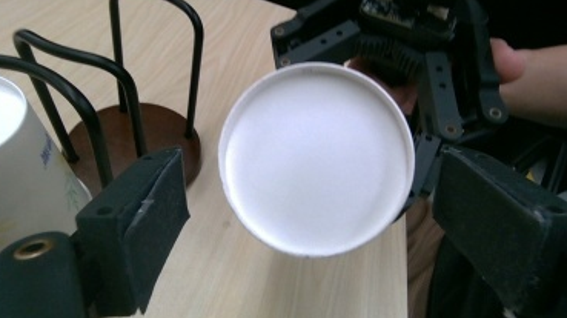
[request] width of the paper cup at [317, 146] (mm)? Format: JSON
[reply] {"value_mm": 51}
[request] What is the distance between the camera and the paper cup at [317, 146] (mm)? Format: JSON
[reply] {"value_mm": 90}
